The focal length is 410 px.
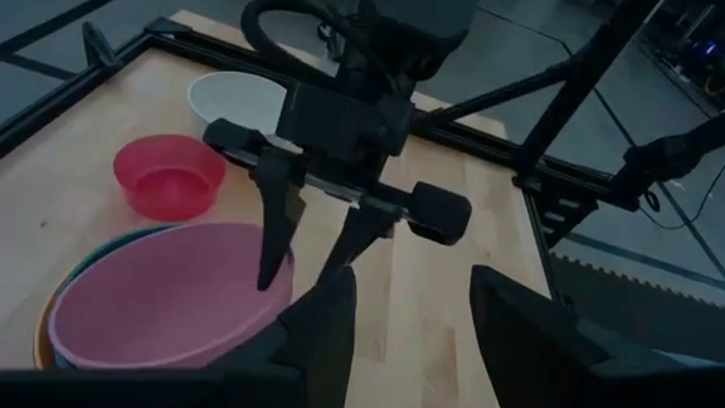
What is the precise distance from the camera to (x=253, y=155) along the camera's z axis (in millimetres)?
278

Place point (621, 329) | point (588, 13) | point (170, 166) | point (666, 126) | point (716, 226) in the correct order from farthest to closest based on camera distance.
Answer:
1. point (588, 13)
2. point (666, 126)
3. point (716, 226)
4. point (621, 329)
5. point (170, 166)

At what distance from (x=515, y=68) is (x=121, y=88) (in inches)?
138.71

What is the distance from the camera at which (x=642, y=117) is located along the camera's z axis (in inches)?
141.69

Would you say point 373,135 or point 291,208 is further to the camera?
point 291,208

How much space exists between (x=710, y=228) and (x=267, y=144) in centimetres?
333.6

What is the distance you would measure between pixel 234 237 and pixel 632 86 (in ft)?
16.693

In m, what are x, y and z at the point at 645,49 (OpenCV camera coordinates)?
(3.722, -2.032, 5.194)

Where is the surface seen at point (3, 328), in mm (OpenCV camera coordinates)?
(-305, 106, 355)

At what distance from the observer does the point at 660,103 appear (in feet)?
13.469

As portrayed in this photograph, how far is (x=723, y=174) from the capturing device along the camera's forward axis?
10.868 feet

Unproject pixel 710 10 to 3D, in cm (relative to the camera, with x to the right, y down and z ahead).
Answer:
(413.3, -229.6, 466.0)

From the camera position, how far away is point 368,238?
0.260 metres

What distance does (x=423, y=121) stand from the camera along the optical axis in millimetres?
786

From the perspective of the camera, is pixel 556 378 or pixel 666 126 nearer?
pixel 556 378

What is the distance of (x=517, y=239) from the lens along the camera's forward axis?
65.8 cm

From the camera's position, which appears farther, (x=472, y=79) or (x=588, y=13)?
(x=588, y=13)

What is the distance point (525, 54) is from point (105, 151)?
4.095 metres

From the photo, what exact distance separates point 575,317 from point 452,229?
17.4cm

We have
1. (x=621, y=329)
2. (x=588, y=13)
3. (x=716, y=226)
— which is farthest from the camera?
(x=588, y=13)

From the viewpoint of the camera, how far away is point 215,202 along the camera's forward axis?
1.716 ft

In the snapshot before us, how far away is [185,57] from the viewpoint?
2.398 ft

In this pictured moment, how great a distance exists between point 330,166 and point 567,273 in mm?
1866
